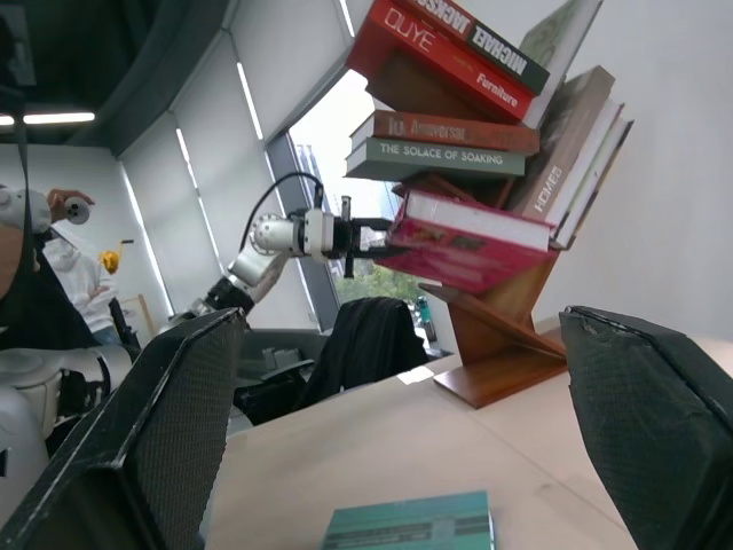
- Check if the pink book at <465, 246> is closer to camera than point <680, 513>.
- no
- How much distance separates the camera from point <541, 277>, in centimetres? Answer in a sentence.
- The camera is separated from point <541, 277> by 67.7 cm.
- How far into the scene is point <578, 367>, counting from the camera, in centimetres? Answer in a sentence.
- Along the camera's viewing axis, point <578, 367> is 9.4 cm out.
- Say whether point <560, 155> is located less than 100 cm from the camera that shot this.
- yes
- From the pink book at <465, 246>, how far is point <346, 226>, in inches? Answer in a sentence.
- In the real scene, the pink book at <465, 246> and point <346, 226> are separated by 6.2 in, point to point.
